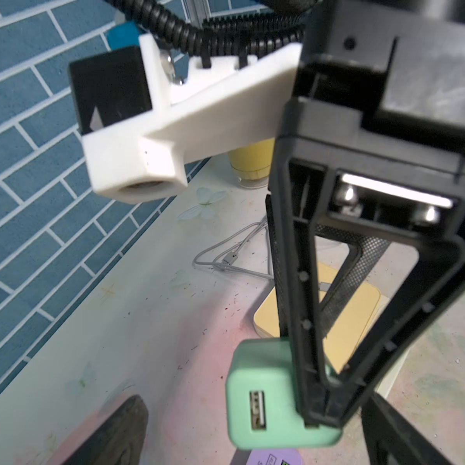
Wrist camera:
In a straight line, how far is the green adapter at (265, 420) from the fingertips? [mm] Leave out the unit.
15
